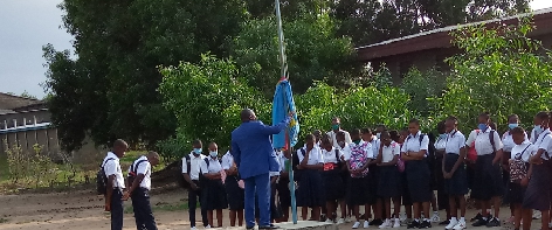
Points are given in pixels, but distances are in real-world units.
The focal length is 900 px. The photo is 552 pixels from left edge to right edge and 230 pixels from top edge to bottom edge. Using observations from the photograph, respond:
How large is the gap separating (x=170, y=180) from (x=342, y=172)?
16.2 meters

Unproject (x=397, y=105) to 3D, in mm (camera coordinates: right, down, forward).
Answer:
(2310, -179, 17150)

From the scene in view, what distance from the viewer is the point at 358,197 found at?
46.3ft

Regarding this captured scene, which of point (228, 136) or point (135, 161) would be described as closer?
point (135, 161)

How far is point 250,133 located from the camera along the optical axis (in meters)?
11.1

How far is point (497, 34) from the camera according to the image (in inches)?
647

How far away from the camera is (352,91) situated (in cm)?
1826

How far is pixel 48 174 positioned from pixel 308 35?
1524 cm

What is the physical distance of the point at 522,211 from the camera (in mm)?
10804

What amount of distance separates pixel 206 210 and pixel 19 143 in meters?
34.2

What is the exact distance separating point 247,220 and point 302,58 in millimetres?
10463

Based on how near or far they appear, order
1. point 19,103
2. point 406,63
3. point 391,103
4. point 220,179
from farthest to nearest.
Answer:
point 19,103
point 406,63
point 391,103
point 220,179

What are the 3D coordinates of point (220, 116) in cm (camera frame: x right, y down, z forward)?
(-113, 2, 1876)

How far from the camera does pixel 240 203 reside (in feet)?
46.4

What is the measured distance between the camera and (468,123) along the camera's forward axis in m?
14.9

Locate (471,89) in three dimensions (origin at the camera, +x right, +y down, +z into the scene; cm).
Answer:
(324, -43, 1480)

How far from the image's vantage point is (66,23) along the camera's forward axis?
29.8 metres

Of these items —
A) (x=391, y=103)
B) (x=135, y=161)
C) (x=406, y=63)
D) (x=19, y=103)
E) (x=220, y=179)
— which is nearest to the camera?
(x=135, y=161)

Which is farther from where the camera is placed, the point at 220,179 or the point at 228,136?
the point at 228,136

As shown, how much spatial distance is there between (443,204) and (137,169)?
505 cm

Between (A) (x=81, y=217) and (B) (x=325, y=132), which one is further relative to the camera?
(A) (x=81, y=217)

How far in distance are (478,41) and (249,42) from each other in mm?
7088

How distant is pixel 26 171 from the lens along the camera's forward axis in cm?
3434
